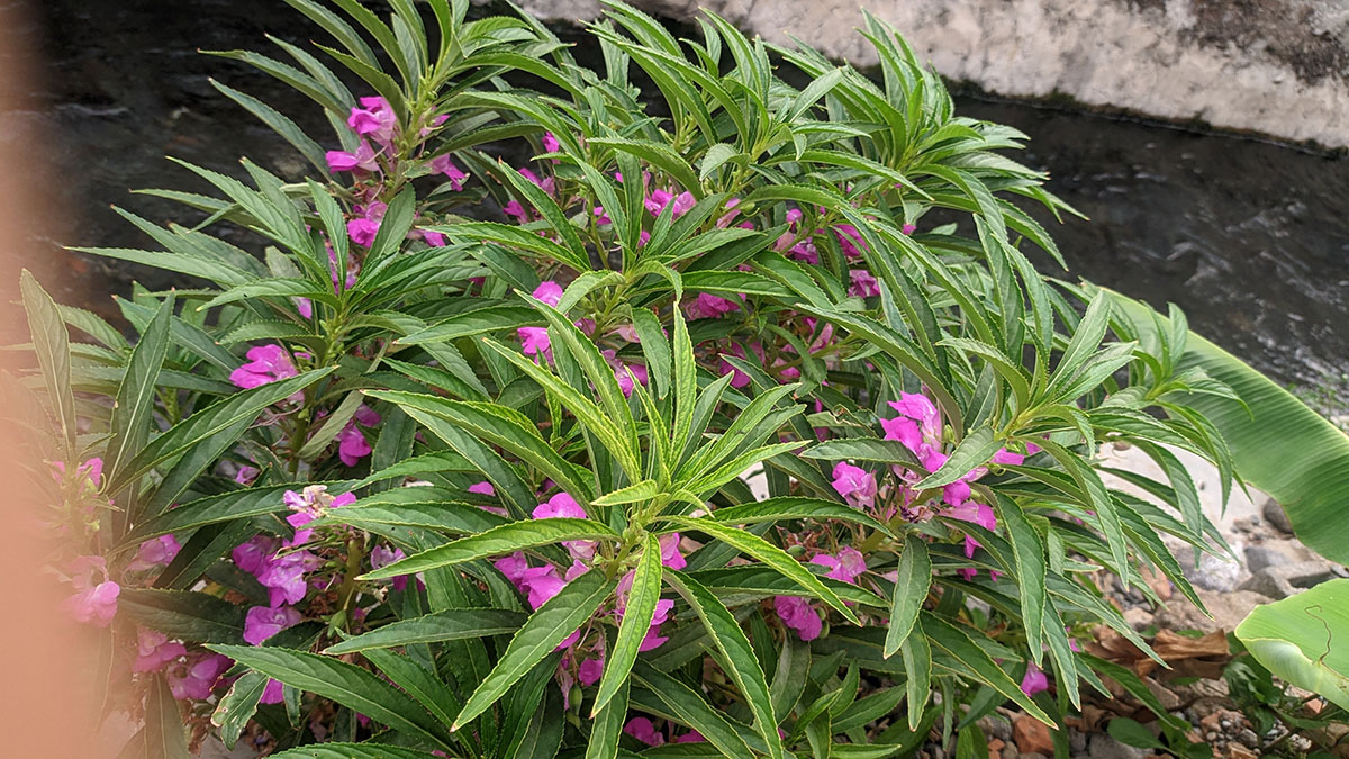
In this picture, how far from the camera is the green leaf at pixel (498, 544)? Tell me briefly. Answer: Approximately 43.3 cm.
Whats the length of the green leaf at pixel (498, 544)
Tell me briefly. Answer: Maybe 10.0 cm.
